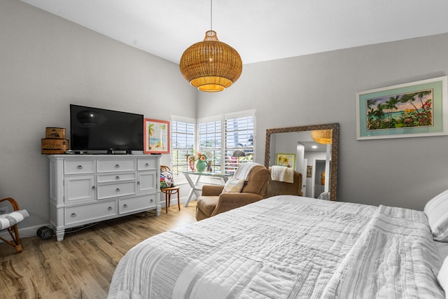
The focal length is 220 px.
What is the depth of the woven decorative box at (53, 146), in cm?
287.1
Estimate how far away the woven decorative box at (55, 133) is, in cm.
290.0
